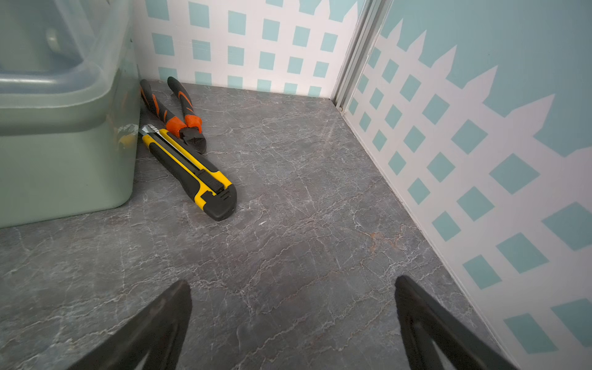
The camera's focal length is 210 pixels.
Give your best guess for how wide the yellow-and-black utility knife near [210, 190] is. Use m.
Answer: 0.035 metres
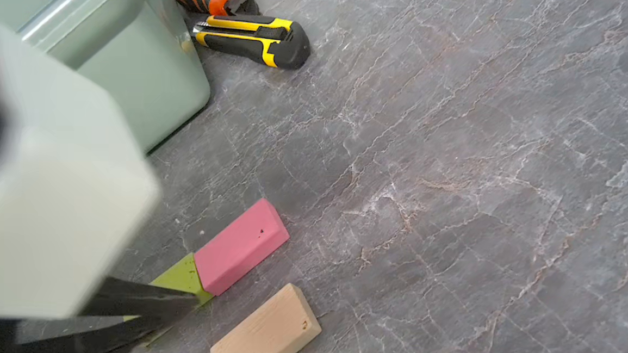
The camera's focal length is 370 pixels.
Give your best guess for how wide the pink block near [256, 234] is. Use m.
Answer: 0.031 metres
